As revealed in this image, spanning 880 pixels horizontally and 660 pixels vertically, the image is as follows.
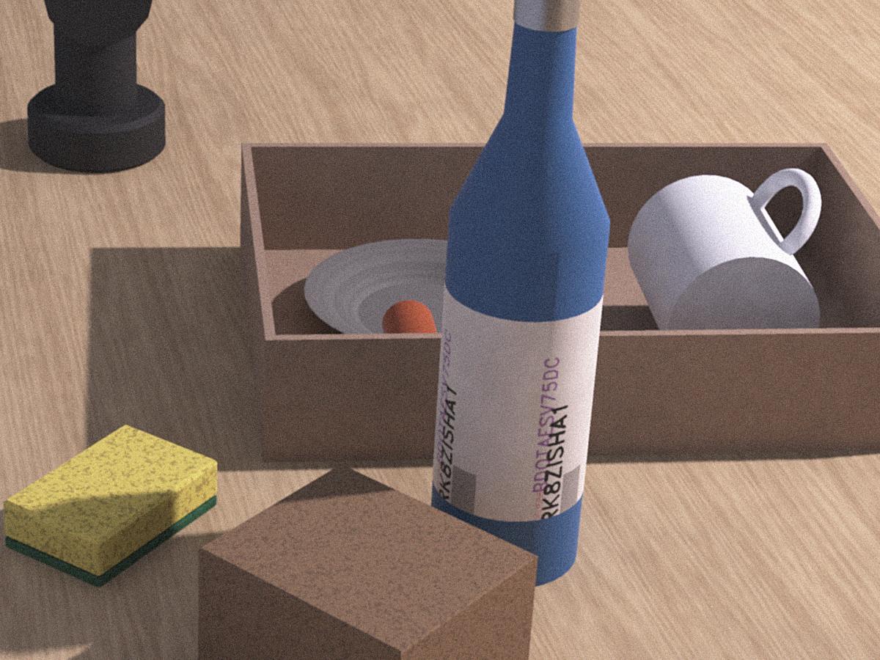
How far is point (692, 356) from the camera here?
1.176m

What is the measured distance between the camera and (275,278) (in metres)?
1.361

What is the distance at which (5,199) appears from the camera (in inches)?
57.00

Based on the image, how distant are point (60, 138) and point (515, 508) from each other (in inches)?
22.05

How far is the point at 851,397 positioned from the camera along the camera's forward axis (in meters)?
1.202

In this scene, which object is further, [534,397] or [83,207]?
[83,207]

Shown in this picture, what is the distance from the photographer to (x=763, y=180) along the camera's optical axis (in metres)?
1.418

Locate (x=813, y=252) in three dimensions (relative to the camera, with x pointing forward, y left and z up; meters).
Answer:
(1.430, -0.245, 0.051)

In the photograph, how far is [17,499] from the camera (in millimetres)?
1077

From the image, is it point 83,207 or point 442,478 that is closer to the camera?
point 442,478

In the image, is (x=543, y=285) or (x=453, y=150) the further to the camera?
(x=453, y=150)

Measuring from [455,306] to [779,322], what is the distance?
28.5 centimetres

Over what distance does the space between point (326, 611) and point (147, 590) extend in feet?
0.504

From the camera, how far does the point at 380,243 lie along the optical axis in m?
1.370

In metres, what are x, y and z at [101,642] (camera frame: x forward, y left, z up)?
(1.023, 0.159, -0.147)

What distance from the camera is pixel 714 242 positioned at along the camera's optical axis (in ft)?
4.074

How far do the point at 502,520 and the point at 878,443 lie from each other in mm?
268

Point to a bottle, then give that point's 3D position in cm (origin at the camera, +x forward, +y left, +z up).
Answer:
[523, 309], at (100.7, -3.9, 1.0)

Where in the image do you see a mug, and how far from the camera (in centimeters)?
(724, 256), 122.5 centimeters
